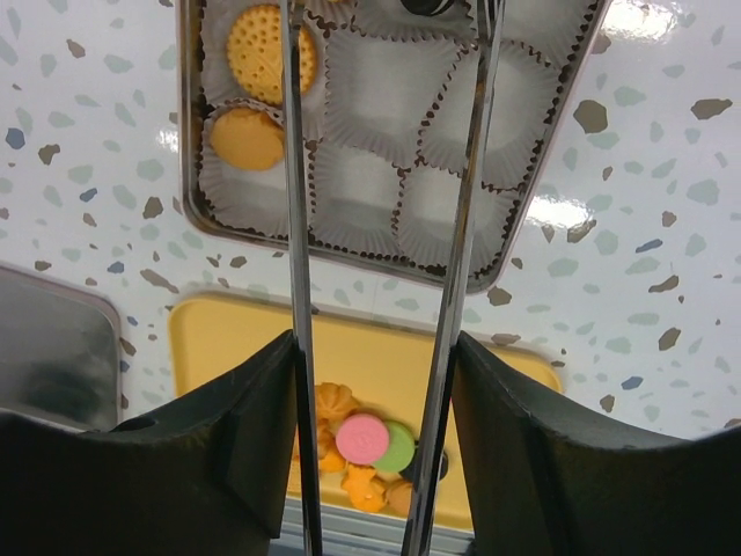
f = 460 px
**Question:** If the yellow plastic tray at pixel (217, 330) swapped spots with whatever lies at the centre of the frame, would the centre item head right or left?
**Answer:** left

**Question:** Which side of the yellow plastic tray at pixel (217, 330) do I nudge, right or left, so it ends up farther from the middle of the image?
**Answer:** right

